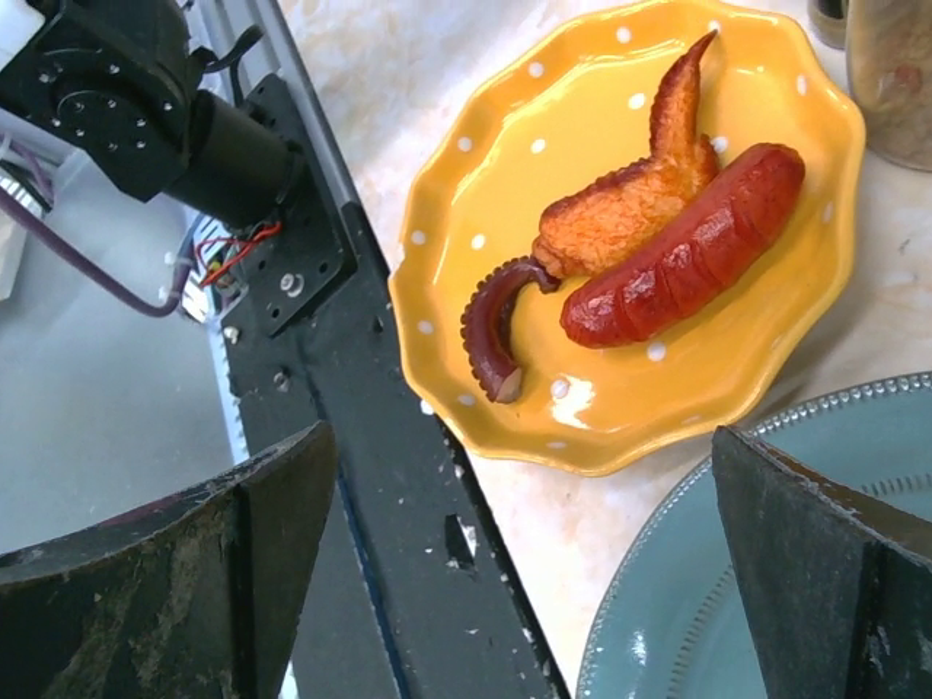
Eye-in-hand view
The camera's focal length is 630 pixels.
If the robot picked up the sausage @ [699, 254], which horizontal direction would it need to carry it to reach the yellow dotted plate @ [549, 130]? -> left
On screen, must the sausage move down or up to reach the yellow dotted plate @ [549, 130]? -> up
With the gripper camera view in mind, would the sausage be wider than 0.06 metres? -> Nope
